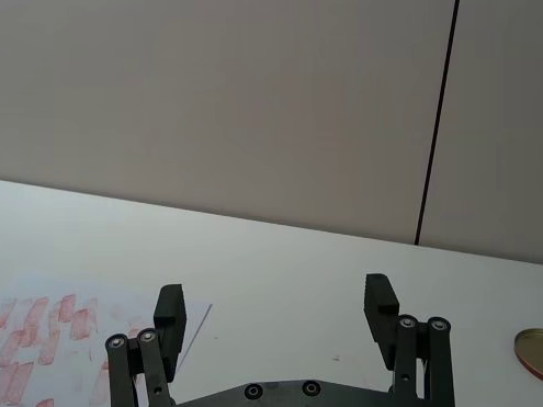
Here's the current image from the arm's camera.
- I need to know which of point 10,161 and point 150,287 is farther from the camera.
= point 10,161
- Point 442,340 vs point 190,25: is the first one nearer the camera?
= yep
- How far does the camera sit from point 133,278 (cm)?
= 45.2
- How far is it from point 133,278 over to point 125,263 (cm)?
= 2.9
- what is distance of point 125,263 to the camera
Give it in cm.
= 47.3
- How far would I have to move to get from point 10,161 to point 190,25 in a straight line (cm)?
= 38.5
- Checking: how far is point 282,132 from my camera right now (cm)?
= 50.8
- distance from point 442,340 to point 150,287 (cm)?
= 34.9
